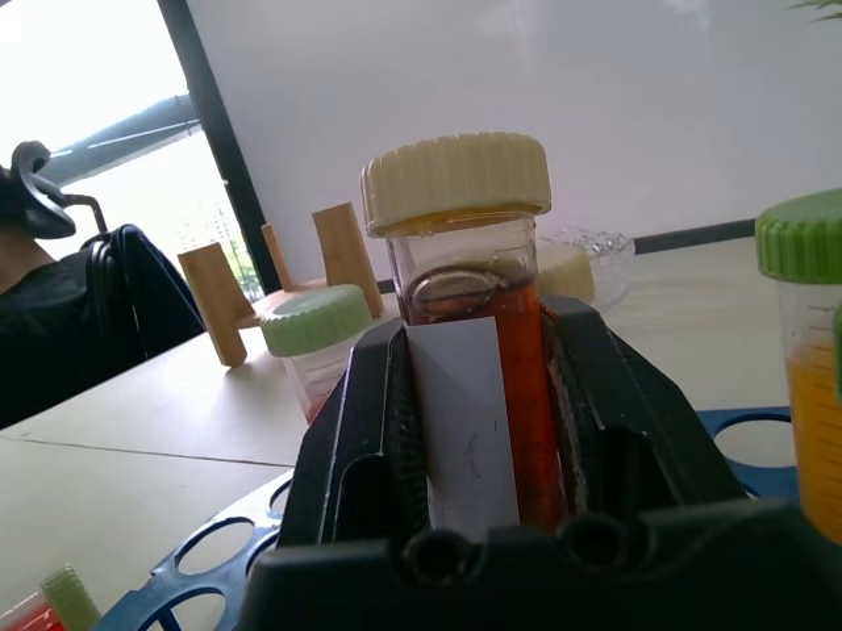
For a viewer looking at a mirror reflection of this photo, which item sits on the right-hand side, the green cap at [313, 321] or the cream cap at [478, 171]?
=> The green cap
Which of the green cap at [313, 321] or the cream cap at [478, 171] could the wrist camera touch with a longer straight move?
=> The green cap
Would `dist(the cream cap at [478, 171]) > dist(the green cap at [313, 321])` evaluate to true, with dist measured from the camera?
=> No
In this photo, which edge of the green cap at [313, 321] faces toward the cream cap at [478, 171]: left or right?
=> Right
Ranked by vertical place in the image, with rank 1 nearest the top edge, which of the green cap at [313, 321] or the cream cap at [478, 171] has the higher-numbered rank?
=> The green cap
